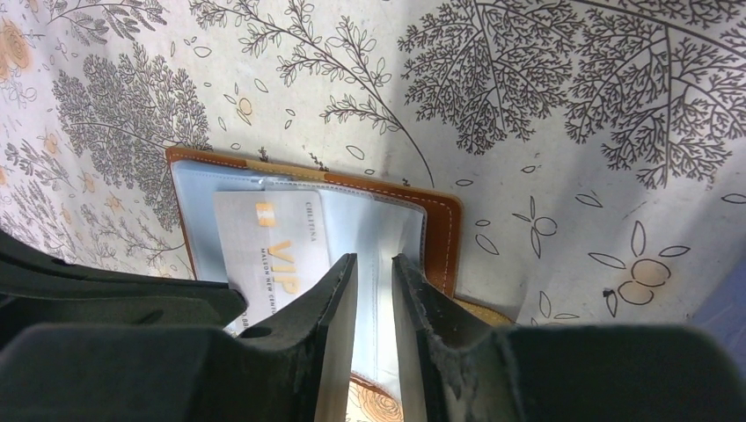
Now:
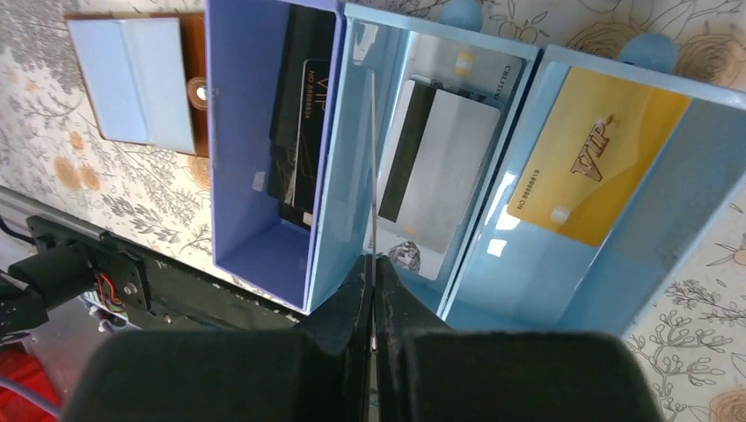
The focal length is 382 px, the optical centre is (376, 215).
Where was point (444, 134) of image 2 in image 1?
out of view
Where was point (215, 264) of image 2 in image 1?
out of view
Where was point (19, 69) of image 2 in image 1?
[101, 179]
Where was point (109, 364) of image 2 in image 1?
on the gripper
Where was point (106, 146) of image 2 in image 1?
hidden
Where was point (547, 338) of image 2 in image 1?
on the gripper
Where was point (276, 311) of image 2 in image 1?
out of view
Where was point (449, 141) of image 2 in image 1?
out of view
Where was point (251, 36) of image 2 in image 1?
out of view
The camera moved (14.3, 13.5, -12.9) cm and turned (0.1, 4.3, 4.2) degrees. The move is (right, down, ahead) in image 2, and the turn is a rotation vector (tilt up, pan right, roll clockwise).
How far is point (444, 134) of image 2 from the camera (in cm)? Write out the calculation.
In image 1: out of view, so can't triangulate
Estimated depth ≈ 21.1 cm
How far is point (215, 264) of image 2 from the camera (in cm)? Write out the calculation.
In image 1: out of view, so can't triangulate
Estimated depth ≈ 24.7 cm
